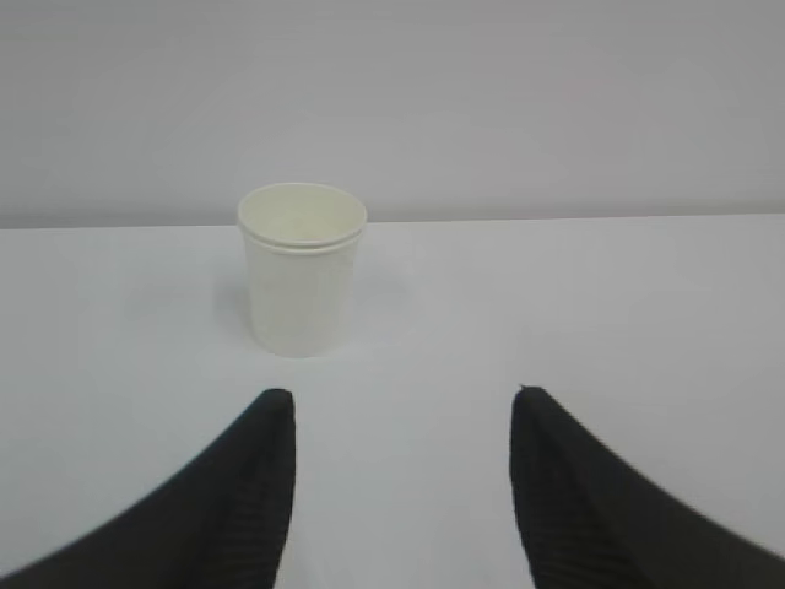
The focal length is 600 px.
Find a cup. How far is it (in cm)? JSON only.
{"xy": [302, 269], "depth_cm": 31.6}
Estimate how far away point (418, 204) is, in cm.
55.3
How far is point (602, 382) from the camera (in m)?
0.37
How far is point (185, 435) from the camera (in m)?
0.30
